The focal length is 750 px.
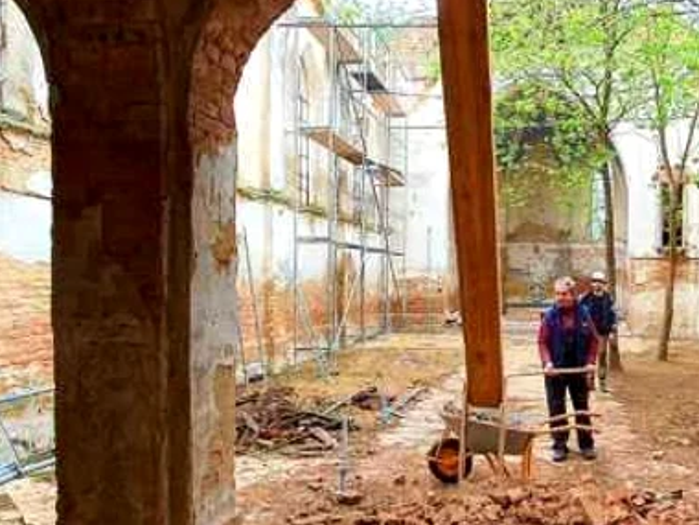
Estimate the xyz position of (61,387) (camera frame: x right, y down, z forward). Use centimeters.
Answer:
(-125, 55, 342)

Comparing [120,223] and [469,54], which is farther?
[469,54]

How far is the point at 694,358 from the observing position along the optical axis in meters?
15.4

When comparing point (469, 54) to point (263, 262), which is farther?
point (263, 262)

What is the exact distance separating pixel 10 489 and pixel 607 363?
9145mm

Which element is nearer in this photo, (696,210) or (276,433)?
(276,433)

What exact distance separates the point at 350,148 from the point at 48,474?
10.2 metres

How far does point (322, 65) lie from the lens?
16766 mm

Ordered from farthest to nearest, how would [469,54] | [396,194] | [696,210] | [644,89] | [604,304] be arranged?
[396,194] → [696,210] → [644,89] → [604,304] → [469,54]

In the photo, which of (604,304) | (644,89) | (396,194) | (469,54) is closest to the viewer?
(469,54)

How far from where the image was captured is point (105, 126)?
3400 millimetres

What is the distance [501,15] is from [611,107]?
2858 millimetres

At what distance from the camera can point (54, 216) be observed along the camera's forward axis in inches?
137

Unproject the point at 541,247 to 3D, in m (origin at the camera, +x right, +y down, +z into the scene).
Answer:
(7.27, -0.56, 27.60)

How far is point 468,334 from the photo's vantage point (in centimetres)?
650

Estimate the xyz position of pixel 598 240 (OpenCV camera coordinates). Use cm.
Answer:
(926, -83, 2693)

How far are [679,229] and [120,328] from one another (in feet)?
63.4

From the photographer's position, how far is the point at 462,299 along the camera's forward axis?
6.31m

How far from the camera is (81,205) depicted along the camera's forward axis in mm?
3417

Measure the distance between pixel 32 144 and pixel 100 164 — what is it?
5.16 metres

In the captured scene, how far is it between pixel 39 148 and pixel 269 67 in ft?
19.9

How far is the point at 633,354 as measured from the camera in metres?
16.0

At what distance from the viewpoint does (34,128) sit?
8031 millimetres
